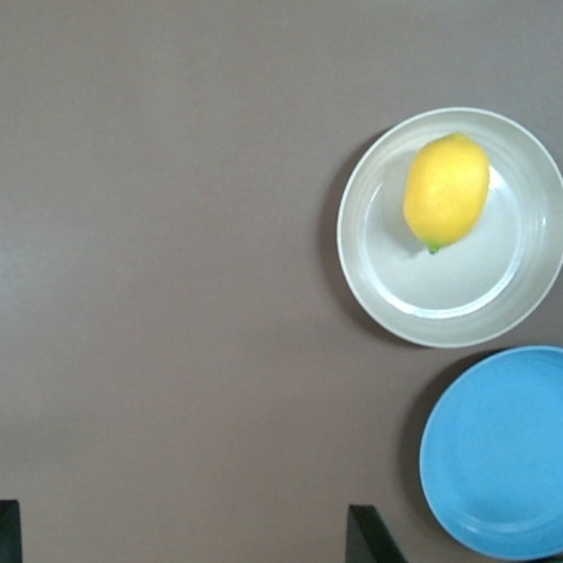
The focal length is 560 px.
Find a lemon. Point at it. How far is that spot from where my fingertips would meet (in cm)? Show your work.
Where the fingertips would meet: at (184, 531), depth ≈ 16.4 cm
Lemon: at (444, 189), depth ≈ 41.6 cm
Ahead = object depth − fingertip depth = 41.6 − 16.4 = 25.2 cm
Right of the fingertips ≈ 18.0 cm
Down from the fingertips ≈ -16.1 cm
Total distance = √(ahead² + right² + down²) = √(25.2² + 18.0² + (-16.1)²) = 34.9 cm
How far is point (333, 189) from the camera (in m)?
0.477
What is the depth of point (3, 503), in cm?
14.4
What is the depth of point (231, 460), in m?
0.505
